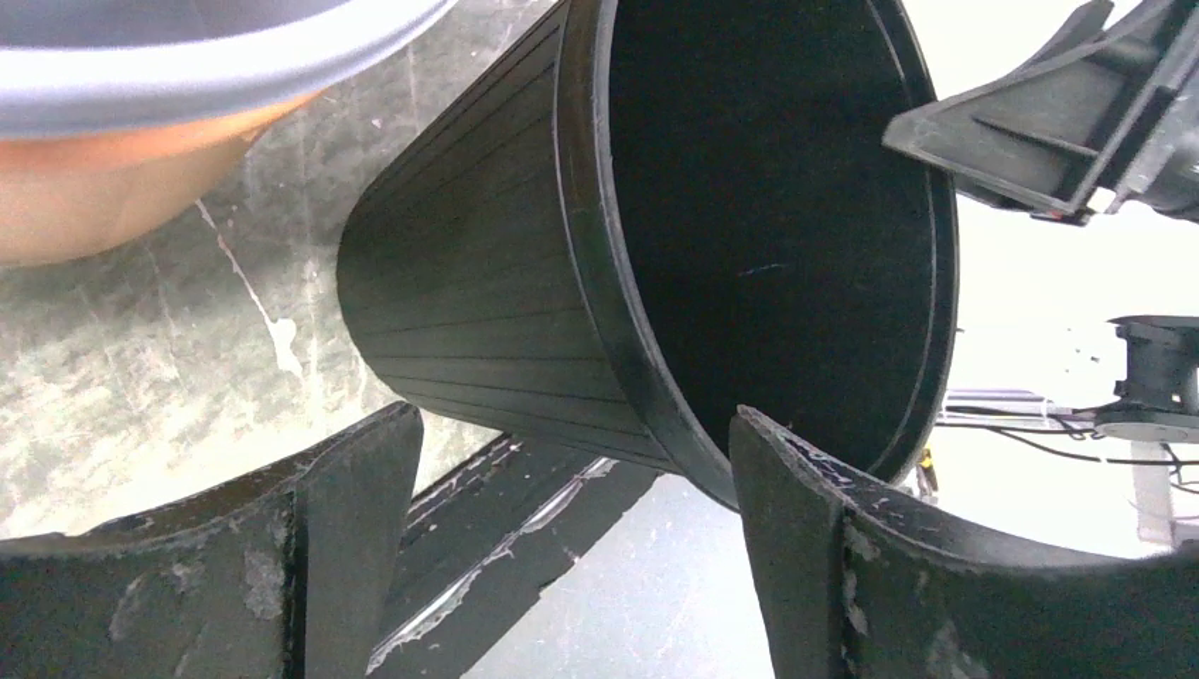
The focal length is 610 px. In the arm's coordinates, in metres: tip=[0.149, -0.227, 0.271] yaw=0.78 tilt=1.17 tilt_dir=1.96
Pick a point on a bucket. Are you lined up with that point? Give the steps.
Bucket: at (651, 246)
Where the gripper would land if it went straight down: (276, 415)
Offset right in the image: about 0.173 m
Offset up in the image: about 0.106 m
Image right, in the arm's axes = (cos(yaw), sin(yaw)) = (cos(0.78), sin(0.78)) = (0.711, 0.703)
Image up, in the arm's axes = (-sin(yaw), cos(yaw)) = (-0.703, 0.711)
Move = offset right * image right + offset up * image up = 0.173 * (0.711, 0.703) + 0.106 * (-0.703, 0.711) = (0.048, 0.197) m
Goal = tip + move = (0.149, -0.227) + (0.048, 0.197) = (0.197, -0.030) m
Distance to move = sqrt(0.048^2 + 0.197^2) = 0.203 m
Lined up (within 0.02 m)? 0.203 >= 0.02, so no
